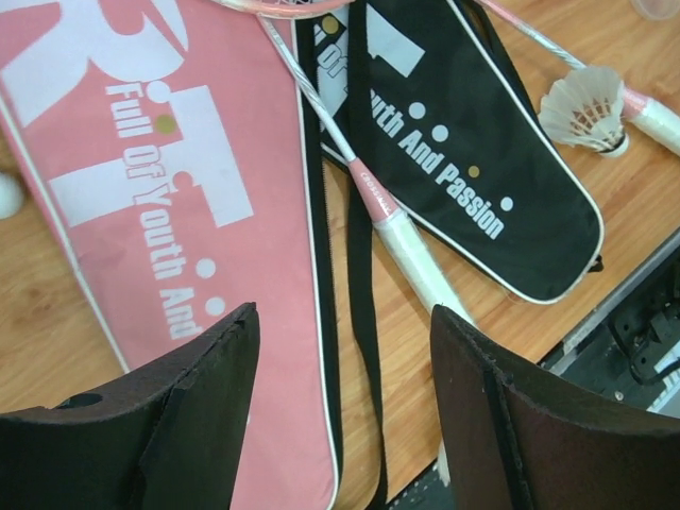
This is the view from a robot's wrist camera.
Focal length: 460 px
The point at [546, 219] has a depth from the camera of 36.8 centimeters.
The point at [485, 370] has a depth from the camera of 9.2 centimeters.
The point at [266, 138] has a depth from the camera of 29.4 centimeters.
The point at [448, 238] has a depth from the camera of 35.1 centimeters.
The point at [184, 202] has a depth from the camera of 27.0 centimeters.
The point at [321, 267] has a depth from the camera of 31.5 centimeters.
